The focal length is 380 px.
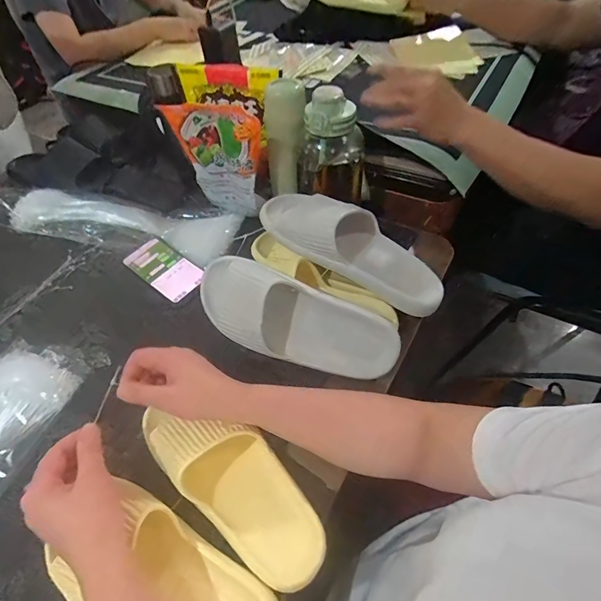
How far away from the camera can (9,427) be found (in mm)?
443

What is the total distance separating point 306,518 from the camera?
366 millimetres

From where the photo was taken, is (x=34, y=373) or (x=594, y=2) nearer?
(x=34, y=373)

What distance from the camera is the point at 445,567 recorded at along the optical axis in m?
0.27

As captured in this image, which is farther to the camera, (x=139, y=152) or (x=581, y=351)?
(x=581, y=351)

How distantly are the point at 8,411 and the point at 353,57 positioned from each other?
0.94 metres

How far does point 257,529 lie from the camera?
0.36 meters

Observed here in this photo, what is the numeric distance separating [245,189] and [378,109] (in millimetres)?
242

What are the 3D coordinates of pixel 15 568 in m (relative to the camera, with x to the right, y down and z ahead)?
(-0.292, 0.274, 0.374)

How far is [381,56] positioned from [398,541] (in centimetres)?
100.7

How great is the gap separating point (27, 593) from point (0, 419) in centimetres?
19.2

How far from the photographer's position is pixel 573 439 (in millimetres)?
277

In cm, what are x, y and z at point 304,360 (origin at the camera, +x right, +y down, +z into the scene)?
(0.5, 7.7, 48.0)

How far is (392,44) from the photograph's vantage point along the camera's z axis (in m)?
0.94

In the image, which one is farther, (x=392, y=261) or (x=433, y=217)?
(x=433, y=217)

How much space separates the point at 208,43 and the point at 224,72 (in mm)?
142

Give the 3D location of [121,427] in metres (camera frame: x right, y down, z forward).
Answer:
(-0.227, 0.162, 0.474)

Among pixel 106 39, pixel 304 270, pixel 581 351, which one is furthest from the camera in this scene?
pixel 581 351

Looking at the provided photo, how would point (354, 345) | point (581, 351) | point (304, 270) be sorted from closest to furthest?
point (354, 345) < point (304, 270) < point (581, 351)

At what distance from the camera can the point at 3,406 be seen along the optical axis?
1.486 ft

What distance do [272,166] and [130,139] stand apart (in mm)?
371

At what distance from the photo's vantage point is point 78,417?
47.4 centimetres

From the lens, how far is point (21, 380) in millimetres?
471
